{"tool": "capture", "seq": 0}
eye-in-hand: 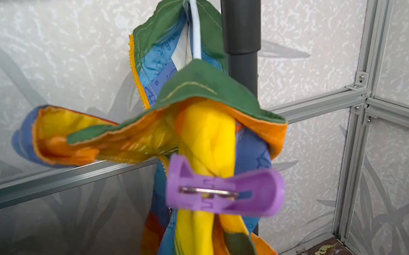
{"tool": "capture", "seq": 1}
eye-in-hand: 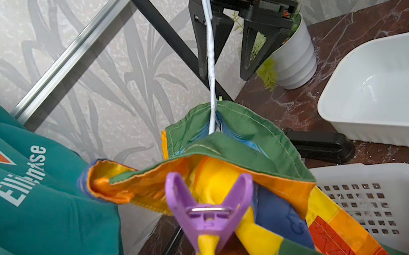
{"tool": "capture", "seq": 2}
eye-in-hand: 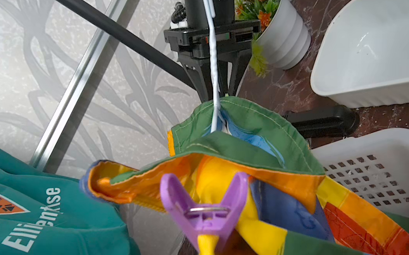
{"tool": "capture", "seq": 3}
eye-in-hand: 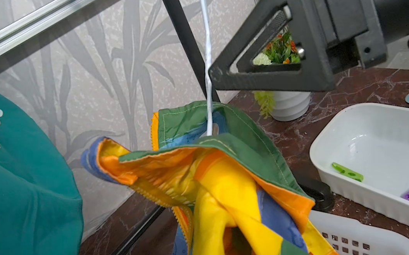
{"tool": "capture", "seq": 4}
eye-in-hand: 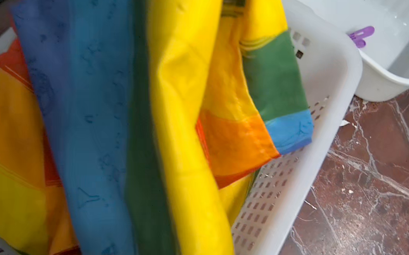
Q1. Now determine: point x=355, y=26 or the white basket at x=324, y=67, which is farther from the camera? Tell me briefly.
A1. Probably point x=355, y=26.

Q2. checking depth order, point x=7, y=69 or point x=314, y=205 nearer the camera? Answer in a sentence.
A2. I'd say point x=7, y=69.

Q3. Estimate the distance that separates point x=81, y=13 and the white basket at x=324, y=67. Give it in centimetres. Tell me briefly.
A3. ~20.6cm

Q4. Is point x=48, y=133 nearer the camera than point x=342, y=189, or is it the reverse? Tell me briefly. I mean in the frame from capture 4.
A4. Point x=48, y=133, by the look of it.

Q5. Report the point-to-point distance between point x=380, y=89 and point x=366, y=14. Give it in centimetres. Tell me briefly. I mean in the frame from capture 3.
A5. ~51.7cm

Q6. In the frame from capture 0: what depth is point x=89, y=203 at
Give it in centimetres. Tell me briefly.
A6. Depth: 45.4cm.

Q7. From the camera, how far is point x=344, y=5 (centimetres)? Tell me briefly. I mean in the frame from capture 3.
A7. Close to 14.1cm.

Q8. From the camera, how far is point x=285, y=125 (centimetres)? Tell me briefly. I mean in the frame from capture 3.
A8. 60.2cm, roughly.

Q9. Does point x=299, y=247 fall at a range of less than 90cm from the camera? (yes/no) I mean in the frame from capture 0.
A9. Yes

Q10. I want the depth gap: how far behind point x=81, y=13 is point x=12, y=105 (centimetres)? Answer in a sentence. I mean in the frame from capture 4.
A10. It's 3.1cm deeper.

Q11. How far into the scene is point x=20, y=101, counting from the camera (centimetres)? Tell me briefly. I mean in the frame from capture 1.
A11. About 52.1cm from the camera.

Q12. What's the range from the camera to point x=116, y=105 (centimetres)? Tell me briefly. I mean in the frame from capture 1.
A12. Maybe 65.4cm.

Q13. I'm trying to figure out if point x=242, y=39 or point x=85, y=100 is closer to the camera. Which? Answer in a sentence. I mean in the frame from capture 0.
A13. Point x=242, y=39 is in front.

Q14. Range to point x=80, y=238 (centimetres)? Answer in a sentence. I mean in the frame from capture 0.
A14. It's roughly 46.9cm from the lens.

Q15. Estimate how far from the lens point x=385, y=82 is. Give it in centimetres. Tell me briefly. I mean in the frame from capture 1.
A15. Depth: 45.1cm.

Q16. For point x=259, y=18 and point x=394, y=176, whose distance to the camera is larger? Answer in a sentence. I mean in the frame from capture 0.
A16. Point x=394, y=176, it's more distant.

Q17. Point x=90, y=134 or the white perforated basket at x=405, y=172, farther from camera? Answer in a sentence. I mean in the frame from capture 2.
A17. I'd go with point x=90, y=134.

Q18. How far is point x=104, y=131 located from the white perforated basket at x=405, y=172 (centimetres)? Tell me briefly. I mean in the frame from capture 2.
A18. 60.5cm or so.

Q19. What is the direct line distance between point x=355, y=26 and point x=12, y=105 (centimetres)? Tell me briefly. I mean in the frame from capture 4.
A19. 41.2cm or so.

